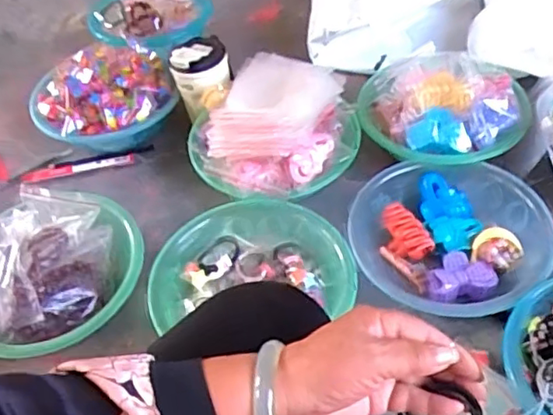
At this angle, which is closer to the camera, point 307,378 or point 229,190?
point 307,378

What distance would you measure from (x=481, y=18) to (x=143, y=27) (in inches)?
23.31

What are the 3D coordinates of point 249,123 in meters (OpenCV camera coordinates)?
(-0.035, -0.109, 0.792)

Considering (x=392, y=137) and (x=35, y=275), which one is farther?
(x=392, y=137)

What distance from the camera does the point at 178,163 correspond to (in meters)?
0.984

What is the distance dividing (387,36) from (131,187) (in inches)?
19.53

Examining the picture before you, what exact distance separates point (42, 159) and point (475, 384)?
0.844 m

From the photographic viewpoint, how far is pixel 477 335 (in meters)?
0.746

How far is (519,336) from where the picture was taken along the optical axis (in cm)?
64.4

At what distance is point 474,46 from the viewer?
1010 millimetres

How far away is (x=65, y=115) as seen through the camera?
0.966 meters

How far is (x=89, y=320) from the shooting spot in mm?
760

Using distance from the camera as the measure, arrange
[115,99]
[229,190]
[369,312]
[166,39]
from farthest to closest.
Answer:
[166,39], [115,99], [229,190], [369,312]

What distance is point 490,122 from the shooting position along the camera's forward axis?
813 millimetres

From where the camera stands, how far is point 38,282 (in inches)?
29.89

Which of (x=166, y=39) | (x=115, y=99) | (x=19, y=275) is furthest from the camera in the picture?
(x=166, y=39)

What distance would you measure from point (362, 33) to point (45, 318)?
26.03 inches

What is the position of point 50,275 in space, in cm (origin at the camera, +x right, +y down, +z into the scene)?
(-28.6, 8.6, 77.8)

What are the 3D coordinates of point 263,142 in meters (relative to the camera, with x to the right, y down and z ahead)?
(-0.017, -0.084, 0.783)

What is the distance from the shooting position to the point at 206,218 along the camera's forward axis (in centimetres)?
79.6

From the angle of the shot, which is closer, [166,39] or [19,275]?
[19,275]

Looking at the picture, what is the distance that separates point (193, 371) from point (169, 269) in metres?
0.380

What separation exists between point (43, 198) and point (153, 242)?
16.1cm
